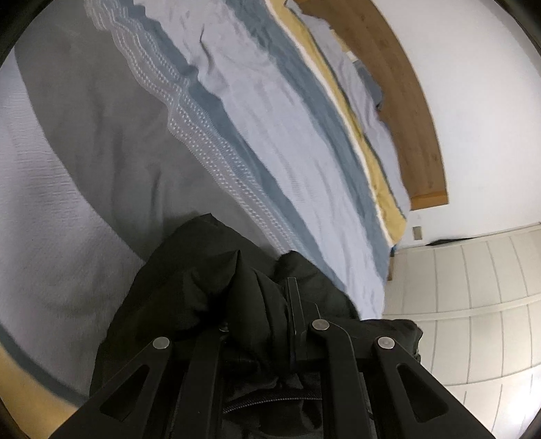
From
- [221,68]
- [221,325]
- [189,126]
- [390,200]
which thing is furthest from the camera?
[390,200]

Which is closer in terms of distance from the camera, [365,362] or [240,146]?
[365,362]

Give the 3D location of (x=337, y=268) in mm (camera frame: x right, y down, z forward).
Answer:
(181, 130, 540)

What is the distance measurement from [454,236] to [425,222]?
35.8 cm

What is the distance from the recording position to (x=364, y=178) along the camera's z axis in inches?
36.28

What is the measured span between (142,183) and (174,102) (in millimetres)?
129

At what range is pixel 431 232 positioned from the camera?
1.51 m

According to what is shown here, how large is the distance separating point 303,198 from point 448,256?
1.78 metres

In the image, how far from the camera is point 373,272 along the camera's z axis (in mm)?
810

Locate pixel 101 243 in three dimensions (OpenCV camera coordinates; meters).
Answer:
(-0.163, 0.021, 0.157)

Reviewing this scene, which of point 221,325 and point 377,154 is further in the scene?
point 377,154

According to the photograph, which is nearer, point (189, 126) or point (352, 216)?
point (189, 126)

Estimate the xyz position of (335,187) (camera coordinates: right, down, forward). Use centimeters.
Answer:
(19.2, -9.5, 60.5)

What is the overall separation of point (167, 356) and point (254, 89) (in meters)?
0.46

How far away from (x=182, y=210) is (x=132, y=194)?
0.214ft

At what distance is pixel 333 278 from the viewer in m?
0.51

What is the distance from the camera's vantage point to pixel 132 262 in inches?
7.07

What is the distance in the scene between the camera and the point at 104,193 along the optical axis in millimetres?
165

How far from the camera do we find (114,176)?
175 millimetres

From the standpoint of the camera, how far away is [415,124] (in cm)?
106.3

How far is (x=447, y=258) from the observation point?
53.33 inches

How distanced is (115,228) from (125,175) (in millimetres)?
58

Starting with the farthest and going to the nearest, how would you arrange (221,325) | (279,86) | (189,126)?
(279,86), (189,126), (221,325)
